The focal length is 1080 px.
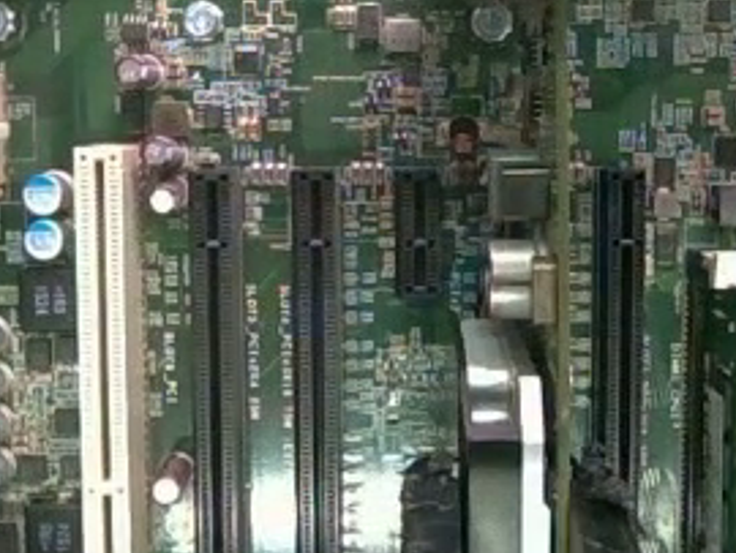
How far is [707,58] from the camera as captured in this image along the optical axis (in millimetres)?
213

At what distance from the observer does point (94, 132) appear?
0.221 meters

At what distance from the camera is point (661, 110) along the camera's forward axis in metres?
0.215

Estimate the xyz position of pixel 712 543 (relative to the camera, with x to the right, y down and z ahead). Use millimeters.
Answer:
(73, 56, 227)

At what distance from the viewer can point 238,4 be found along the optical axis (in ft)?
0.709

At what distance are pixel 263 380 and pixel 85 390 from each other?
3.5 centimetres

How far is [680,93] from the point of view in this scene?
214 millimetres

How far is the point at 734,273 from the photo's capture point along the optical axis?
0.200m

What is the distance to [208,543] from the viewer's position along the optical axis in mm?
232

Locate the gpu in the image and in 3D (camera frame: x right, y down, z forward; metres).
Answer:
[505, 437], at (0.017, 0.020, 0.136)

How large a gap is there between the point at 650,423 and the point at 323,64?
0.331 feet

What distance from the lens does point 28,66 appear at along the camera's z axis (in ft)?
0.721

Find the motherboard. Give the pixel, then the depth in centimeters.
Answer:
[298, 55], 21.7 centimeters

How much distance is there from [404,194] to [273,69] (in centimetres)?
3.7

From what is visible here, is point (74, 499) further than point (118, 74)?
Yes

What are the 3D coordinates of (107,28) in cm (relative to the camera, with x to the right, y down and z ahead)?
(-5.2, -5.0, 21.8)

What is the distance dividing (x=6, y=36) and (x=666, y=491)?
16.5 centimetres

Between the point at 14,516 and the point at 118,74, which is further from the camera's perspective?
the point at 14,516
